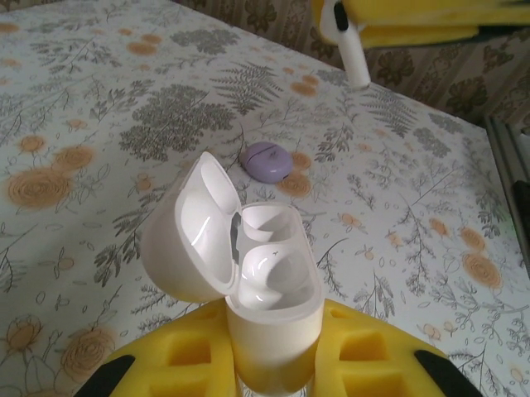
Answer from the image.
I need the width of the purple disc at (266, 160). A rough figure will do.
=> roughly 2 inches
Between the purple disc at (266, 160) and the floral worktop at (99, 107), what's the distance? A rough figure will do.
=> roughly 7 inches
Between the purple disc at (266, 160) and the charging case at (269, 285), which is nearer the lens?
=> the charging case
